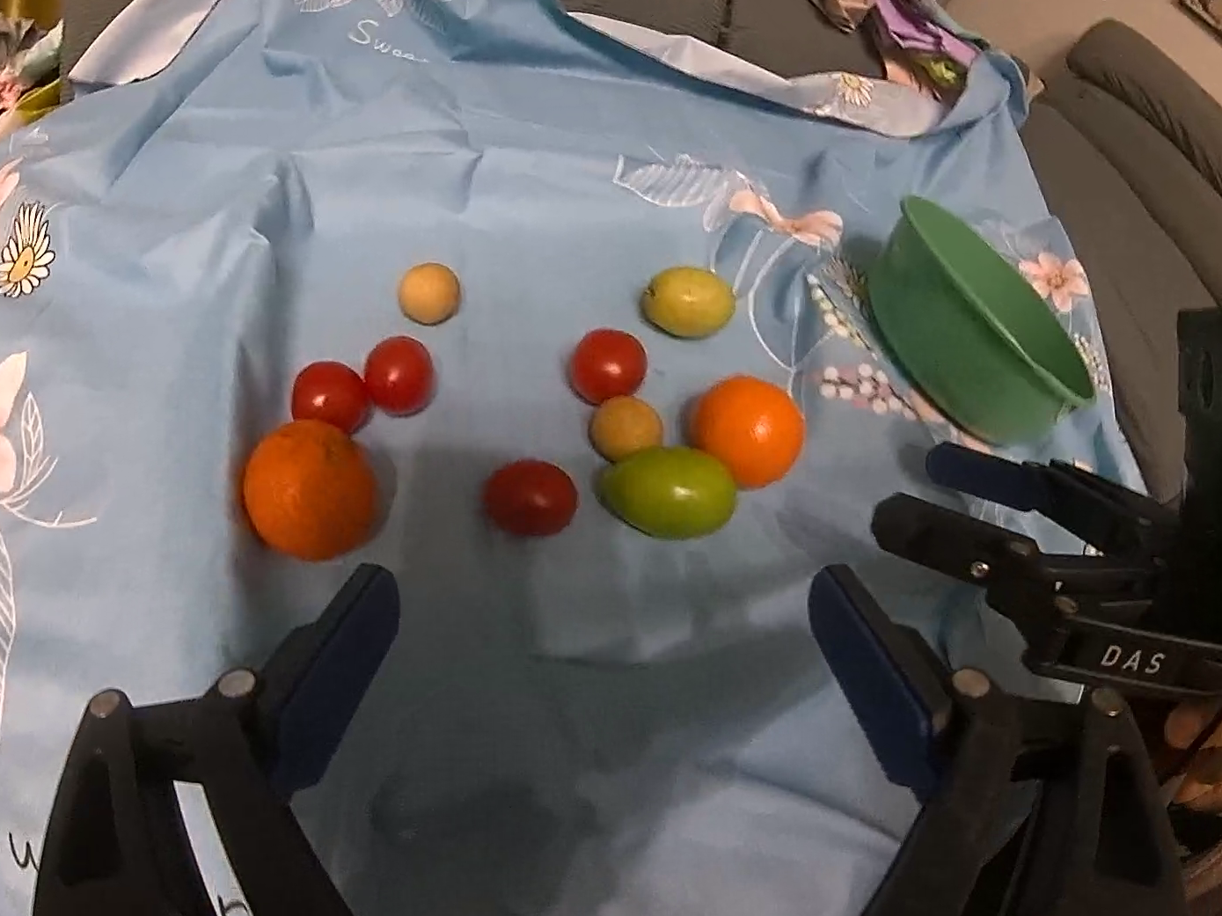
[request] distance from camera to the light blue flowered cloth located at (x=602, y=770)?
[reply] Close to 0.129 metres.
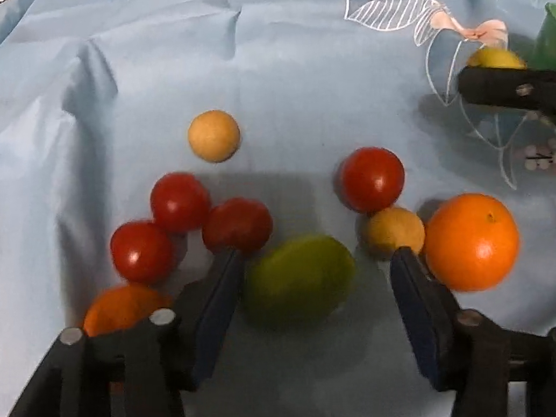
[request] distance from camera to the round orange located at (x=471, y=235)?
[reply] Close to 0.123 metres.
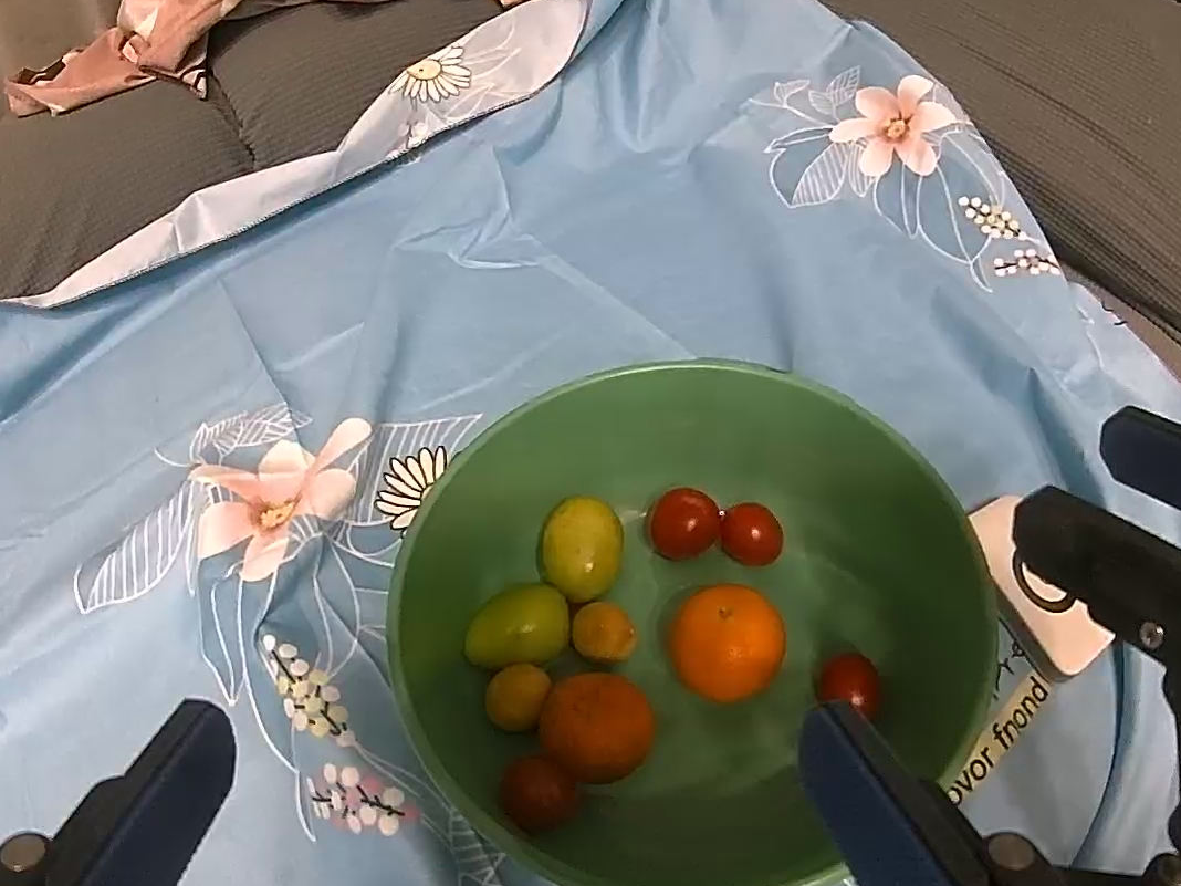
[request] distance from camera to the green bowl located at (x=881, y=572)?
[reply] Close to 0.253 metres.
